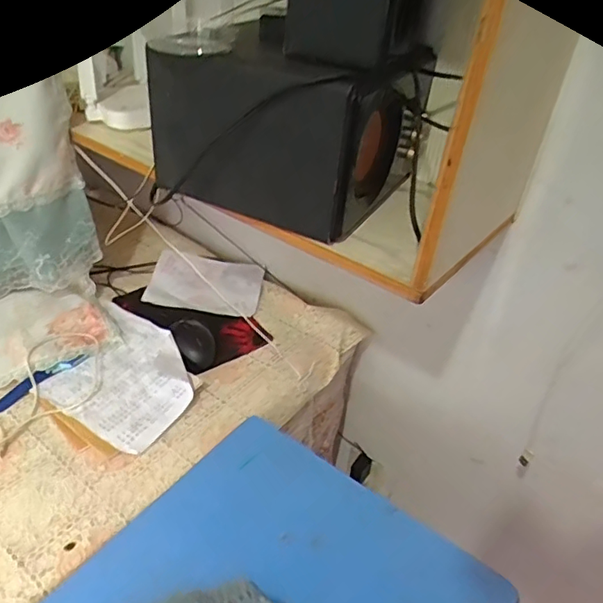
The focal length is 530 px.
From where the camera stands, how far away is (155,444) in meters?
0.741

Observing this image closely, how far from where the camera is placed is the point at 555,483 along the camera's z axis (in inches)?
33.94

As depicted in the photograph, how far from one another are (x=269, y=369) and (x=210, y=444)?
0.180m

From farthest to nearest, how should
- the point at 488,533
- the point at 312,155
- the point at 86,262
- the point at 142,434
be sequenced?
the point at 488,533, the point at 86,262, the point at 142,434, the point at 312,155

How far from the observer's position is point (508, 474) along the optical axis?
92.3cm

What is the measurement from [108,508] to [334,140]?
51.0 cm

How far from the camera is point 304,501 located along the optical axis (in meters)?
0.647

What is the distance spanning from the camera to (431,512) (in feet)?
3.612

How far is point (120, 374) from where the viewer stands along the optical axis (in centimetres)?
82.9

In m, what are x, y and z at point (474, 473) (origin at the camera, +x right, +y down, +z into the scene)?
(0.315, 0.314, 0.976)

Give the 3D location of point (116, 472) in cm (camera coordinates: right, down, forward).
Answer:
(-24.3, 22.3, 70.0)

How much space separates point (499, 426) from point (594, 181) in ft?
1.480

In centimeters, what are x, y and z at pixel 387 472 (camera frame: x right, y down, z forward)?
(18.2, 36.0, 112.5)

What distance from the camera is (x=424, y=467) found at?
41.58 inches

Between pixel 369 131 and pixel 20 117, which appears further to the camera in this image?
pixel 20 117

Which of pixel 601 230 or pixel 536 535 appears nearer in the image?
pixel 601 230

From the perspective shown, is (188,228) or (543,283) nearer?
(543,283)

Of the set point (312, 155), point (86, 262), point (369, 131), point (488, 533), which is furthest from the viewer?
point (488, 533)

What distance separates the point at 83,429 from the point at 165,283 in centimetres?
36.6

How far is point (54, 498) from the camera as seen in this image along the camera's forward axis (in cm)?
66.1

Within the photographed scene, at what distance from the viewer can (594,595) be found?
94.4 cm

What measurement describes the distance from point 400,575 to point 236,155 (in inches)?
20.11

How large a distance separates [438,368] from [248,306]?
362 mm
